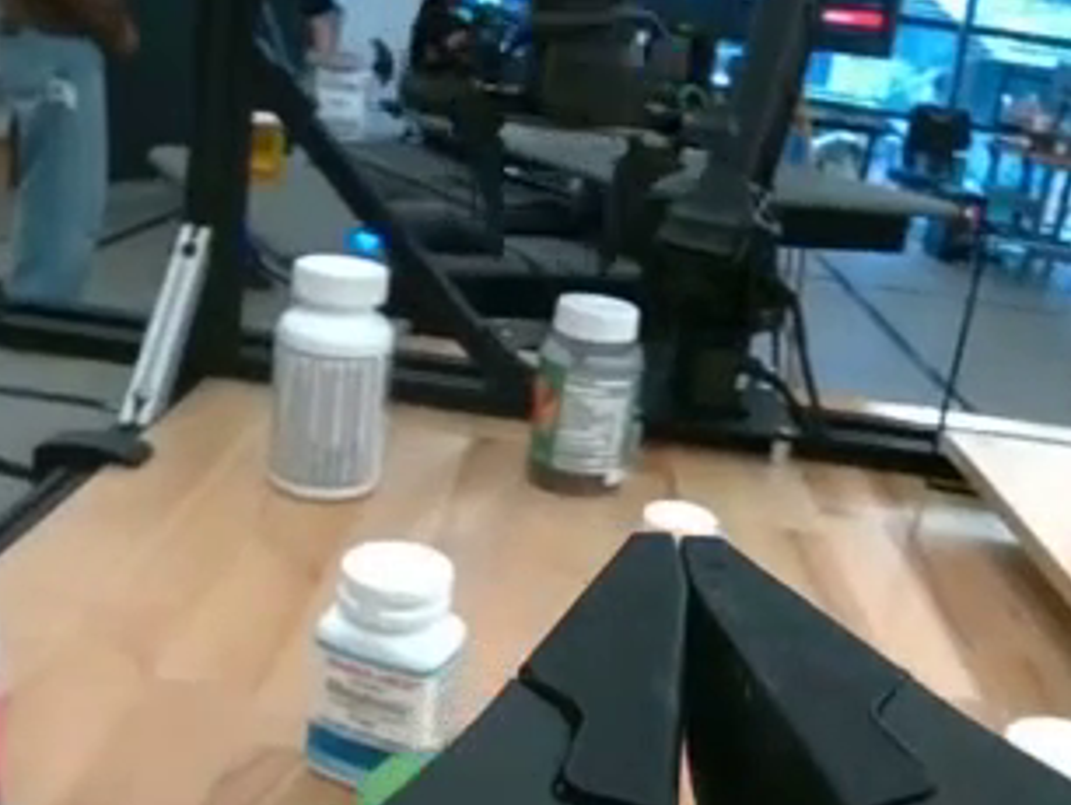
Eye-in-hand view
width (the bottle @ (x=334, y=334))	6.1 centimeters
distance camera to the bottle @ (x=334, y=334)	61.5 centimeters
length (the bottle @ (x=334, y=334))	13.5 centimeters
